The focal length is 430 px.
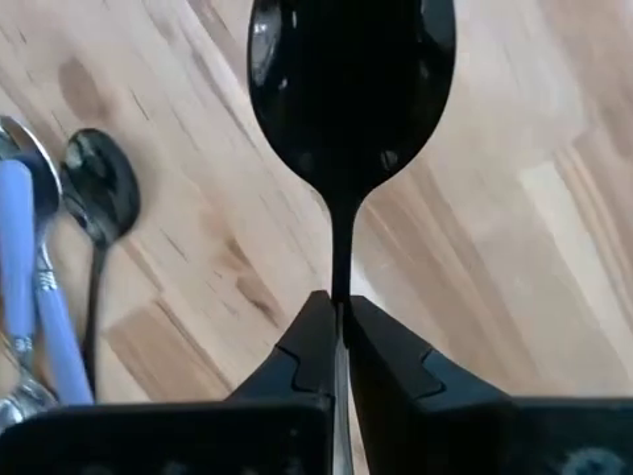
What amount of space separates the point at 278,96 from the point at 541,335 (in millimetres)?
197

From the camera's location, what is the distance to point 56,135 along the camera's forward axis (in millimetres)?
205

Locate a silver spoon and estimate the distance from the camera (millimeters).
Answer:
(25, 251), 205 millimeters

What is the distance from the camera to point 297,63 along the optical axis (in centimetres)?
8.8

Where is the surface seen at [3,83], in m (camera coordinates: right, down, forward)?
(-0.151, -0.074, 0.201)

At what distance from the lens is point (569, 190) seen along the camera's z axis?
0.209 m

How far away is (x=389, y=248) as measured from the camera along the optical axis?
214 millimetres

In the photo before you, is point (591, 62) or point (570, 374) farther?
point (570, 374)

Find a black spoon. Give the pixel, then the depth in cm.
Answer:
[350,98], 9.0 cm

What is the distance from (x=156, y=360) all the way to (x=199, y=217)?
8.2 centimetres

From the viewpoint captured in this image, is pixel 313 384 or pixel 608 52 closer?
pixel 313 384

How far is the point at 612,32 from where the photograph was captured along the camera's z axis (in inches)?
7.75

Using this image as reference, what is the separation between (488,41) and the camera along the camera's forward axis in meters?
0.198

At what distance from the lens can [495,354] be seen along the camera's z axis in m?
0.223

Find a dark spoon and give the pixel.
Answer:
(100,198)

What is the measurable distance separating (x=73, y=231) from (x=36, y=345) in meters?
0.065

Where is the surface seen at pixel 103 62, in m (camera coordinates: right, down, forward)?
(-0.101, -0.083, 0.199)

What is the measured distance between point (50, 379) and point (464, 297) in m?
0.222

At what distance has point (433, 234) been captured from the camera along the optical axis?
0.213 meters

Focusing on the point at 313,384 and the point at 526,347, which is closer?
the point at 313,384

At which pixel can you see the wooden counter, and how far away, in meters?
[565,210], 0.211 meters
